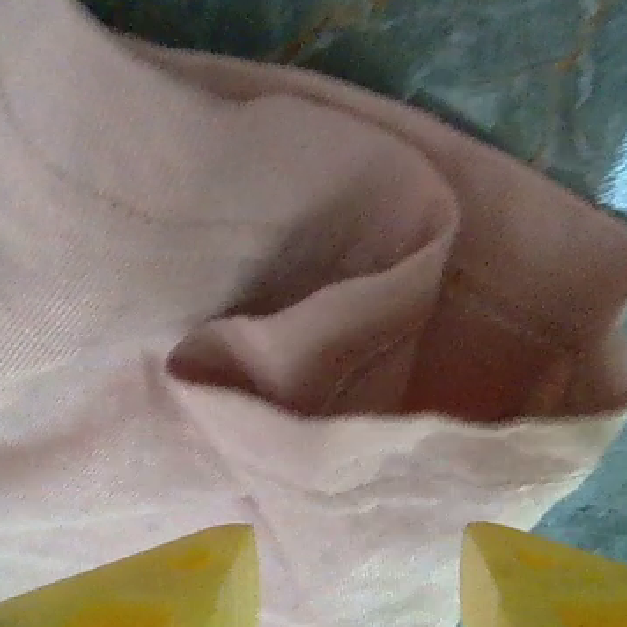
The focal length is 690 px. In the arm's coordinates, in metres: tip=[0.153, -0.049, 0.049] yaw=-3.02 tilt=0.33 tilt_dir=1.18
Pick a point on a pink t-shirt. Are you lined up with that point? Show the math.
Pink t-shirt: at (51, 284)
Spot straight below the gripper: (378, 450)
Offset right in the image ≈ -0.054 m
Offset up in the image ≈ 0.018 m
Image right, in the arm's axes = (cos(yaw), sin(yaw)) = (cos(-3.02), sin(-3.02)) = (-0.993, -0.121)
Image up, in the arm's axes = (-sin(yaw), cos(yaw)) = (0.121, -0.993)
Move = offset right × image right + offset up × image up = -0.054 × (-0.993, -0.121) + 0.018 × (0.121, -0.993) = (0.056, -0.011) m
Goal = tip + move = (0.153, -0.049) + (0.056, -0.011) = (0.209, -0.060) m
Distance to move = √(0.056² + (-0.011)²) = 0.057 m
Lined up (within 0.02 m)? 0.057 ≥ 0.02, so no
